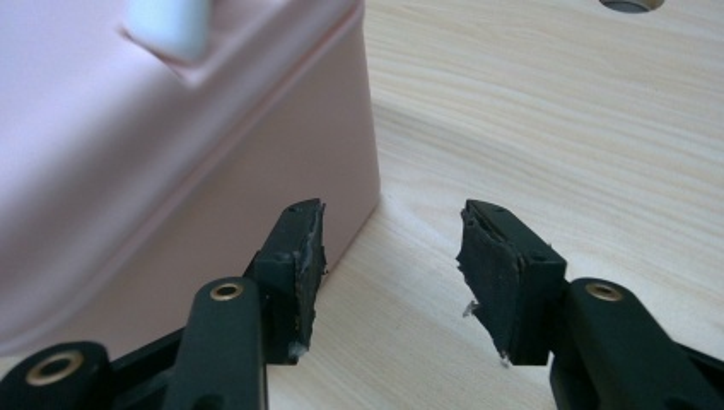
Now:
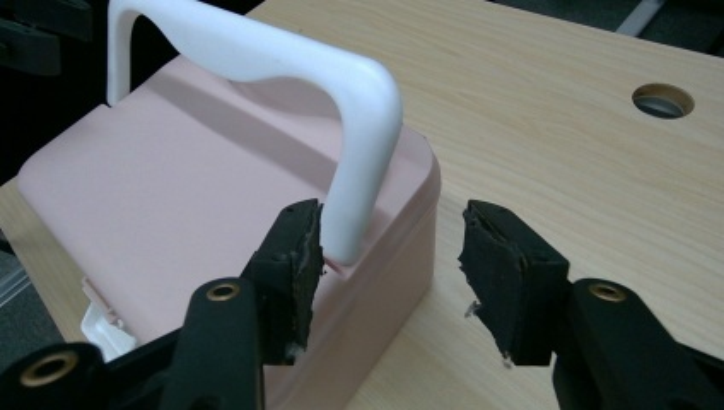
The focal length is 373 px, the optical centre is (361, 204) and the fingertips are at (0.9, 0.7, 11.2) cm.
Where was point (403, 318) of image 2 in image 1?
[345, 246]
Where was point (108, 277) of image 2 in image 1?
out of view
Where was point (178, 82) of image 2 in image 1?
out of view
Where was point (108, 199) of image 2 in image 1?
out of view
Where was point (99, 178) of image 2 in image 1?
out of view
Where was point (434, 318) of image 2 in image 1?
[385, 245]
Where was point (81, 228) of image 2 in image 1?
out of view
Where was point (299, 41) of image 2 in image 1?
out of view
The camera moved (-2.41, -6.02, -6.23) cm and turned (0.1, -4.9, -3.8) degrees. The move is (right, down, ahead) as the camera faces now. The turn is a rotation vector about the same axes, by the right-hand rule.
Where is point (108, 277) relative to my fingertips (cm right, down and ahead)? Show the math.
Same point in image 1: out of view, so can't triangulate
Depth by eye ≈ 17.6 cm
Right of the camera ≈ -12.1 cm
Down from the camera ≈ 3.5 cm
Offset = (right, down, depth) - fingertips = (-12.1, 3.5, 17.6) - (0.9, 0.7, 11.2) = (-13.0, 2.8, 6.4) cm
If I closed now, would that point be between the fingertips? no
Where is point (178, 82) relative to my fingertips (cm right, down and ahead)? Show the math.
Same point in image 1: out of view, so can't triangulate
Depth by eye ≈ 23.6 cm
Right of the camera = (x - centre x) · depth / focal length = (178 - 361) · 23.6 / 373 = -11.6 cm
Down from the camera = (y - centre y) · depth / focal length = (82 - 204) · 23.6 / 373 = -7.7 cm
Offset = (right, down, depth) - fingertips = (-11.6, -7.7, 23.6) - (0.9, 0.7, 11.2) = (-12.5, -8.4, 12.4) cm
If I closed now, would that point be between the fingertips? no
